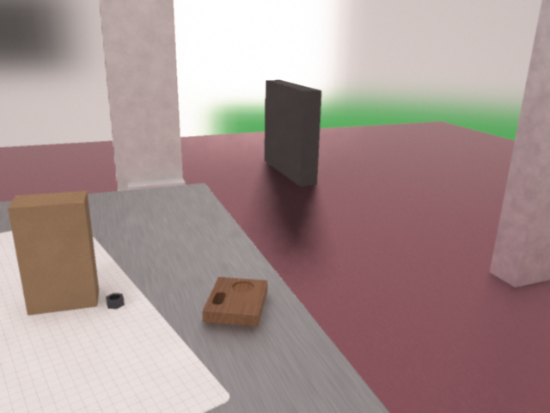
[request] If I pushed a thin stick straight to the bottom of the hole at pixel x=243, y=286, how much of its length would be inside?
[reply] 4 mm
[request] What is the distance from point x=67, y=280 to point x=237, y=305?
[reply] 259 mm
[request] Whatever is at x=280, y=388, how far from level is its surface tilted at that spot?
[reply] 0°
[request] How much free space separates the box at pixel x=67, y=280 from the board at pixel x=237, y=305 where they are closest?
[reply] 173 mm
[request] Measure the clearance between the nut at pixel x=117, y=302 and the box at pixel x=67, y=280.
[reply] 13 mm
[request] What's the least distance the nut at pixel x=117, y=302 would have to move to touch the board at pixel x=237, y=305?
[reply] 133 mm
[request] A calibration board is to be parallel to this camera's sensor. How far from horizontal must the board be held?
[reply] 70°
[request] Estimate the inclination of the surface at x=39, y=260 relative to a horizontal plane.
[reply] 90°
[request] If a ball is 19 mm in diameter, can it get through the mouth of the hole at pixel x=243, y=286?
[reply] yes
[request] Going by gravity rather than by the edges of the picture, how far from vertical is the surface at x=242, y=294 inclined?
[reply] 83°
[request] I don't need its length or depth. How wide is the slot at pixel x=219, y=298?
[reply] 17 mm
